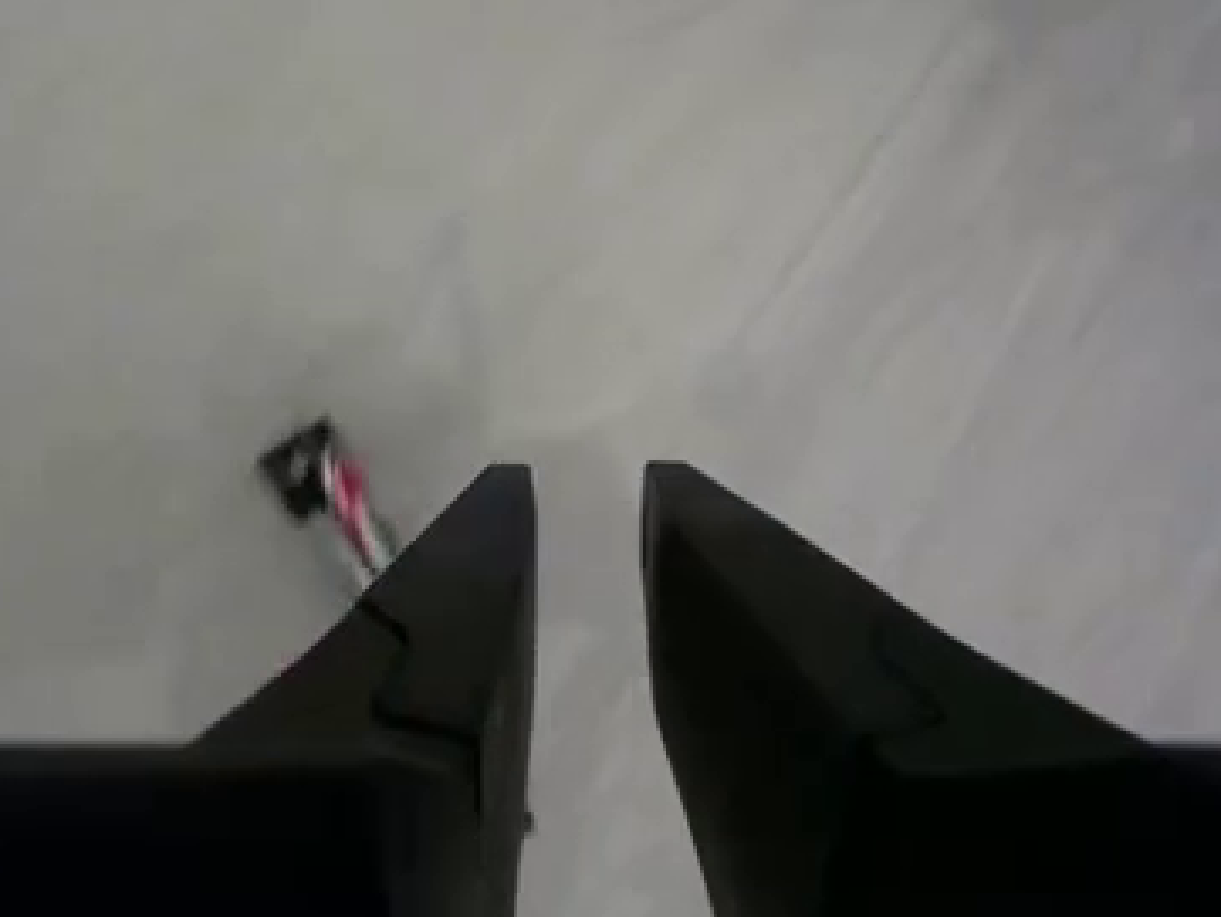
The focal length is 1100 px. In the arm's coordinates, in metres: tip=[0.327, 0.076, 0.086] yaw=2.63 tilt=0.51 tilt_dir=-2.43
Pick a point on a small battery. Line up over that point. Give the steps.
Small battery: pixel (333, 488)
Going straight down, the gripper lands at: (448, 491)
Gap right in the picture ≈ -0.020 m
Gap up in the picture ≈ 0.000 m
Picture right, in the arm's axes = (cos(yaw), sin(yaw)) = (cos(2.63), sin(2.63)) = (-0.872, 0.490)
Picture up, in the arm's axes = (-sin(yaw), cos(yaw)) = (-0.490, -0.872)
Move = gap right · picture right + gap up · picture up = -0.020 · (-0.872, 0.490) + 0.000 · (-0.490, -0.872) = (0.017, -0.010) m
New position = tip + move = (0.327, 0.076) + (0.017, -0.010) = (0.344, 0.066) m
Length of the move = √(0.017² + (-0.010)²) = 0.01972 m
Lined up already (within 0.02 m)? 0.01972 < 0.02, so yes
